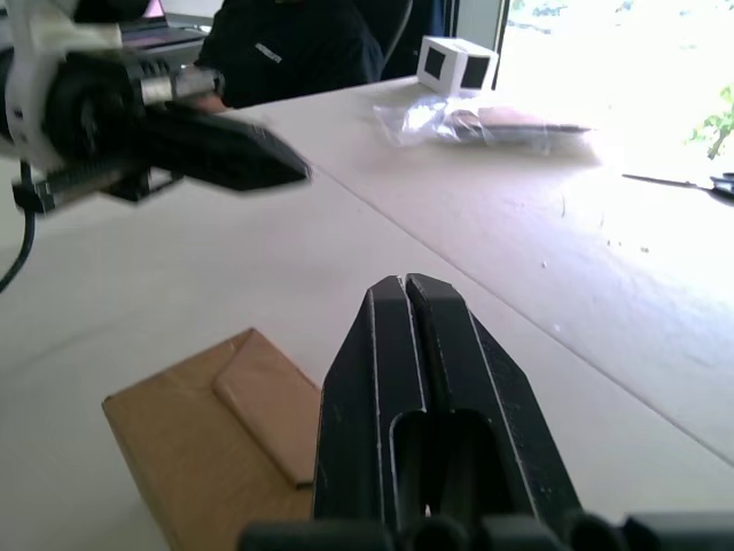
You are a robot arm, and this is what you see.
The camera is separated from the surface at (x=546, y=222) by 15.6 inches.
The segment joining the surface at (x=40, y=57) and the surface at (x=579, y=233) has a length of 14.9 inches.
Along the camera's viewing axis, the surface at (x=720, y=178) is 16.7 inches out.
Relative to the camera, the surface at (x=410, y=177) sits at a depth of 18.1 inches.
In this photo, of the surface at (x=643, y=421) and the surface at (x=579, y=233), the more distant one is the surface at (x=579, y=233).
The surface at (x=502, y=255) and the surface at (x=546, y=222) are 2.8 inches apart.
